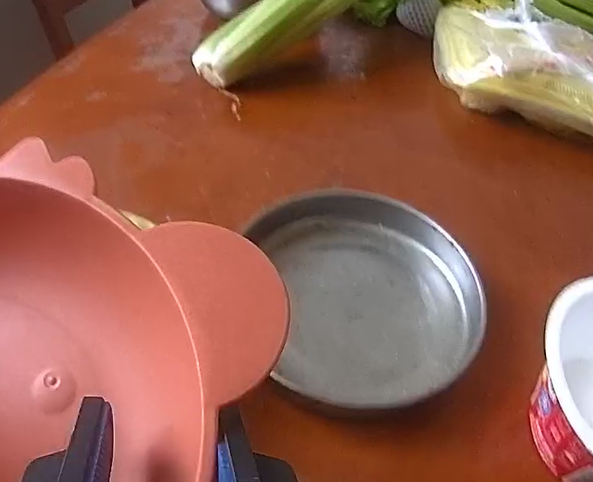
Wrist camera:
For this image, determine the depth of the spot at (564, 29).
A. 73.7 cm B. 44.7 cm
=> B
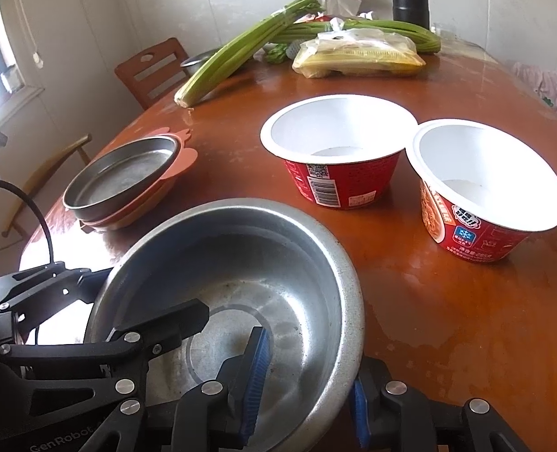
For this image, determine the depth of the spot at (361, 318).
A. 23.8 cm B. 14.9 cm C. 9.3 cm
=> C
